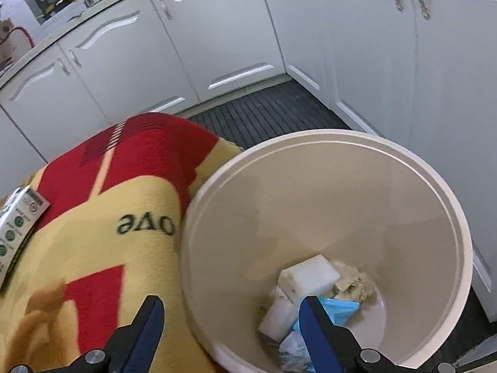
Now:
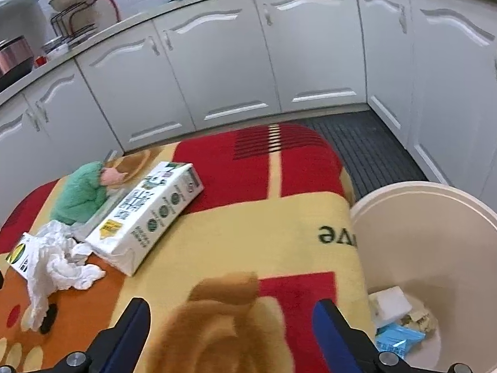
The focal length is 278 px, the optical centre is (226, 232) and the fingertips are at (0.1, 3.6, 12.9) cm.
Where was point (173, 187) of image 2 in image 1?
[14, 211]
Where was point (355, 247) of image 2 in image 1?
[160, 230]
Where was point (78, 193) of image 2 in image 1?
out of view
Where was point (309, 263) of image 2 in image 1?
[103, 259]
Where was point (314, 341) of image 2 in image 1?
[97, 341]
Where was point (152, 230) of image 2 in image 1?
[2, 254]
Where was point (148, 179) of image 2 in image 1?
[3, 208]
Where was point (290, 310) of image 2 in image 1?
[83, 311]
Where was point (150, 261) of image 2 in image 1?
[8, 283]
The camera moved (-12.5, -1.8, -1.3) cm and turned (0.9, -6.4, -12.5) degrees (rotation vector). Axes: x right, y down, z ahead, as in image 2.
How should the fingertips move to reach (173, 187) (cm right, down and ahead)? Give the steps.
Match in image 1: (14, 211)
Lens distortion: too large to triangulate
Estimated depth ≈ 24.7 cm
Right of the camera = (x − centre x) × depth ÷ focal length = (173 − 226) × 24.7 ÷ 278 = -4.7 cm
Down from the camera = (y − centre y) × depth ÷ focal length = (187 − 232) × 24.7 ÷ 278 = -4.0 cm
From the fingertips = (right, down, depth) − fingertips = (-4.7, -4.0, 24.7) − (0.1, 3.6, 12.9) = (-4.8, -7.6, 11.8) cm
Would closing now pinch that exact spot? no
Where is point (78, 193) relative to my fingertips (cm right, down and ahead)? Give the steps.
Match in image 1: out of view, so can't triangulate
Estimated depth ≈ 26.4 cm
Right of the camera ≈ -15.8 cm
Down from the camera ≈ -4.1 cm
From the fingertips = (right, down, depth) − fingertips = (-15.8, -4.1, 26.4) − (0.1, 3.6, 12.9) = (-15.9, -7.7, 13.5) cm
Would closing now pinch that exact spot? no
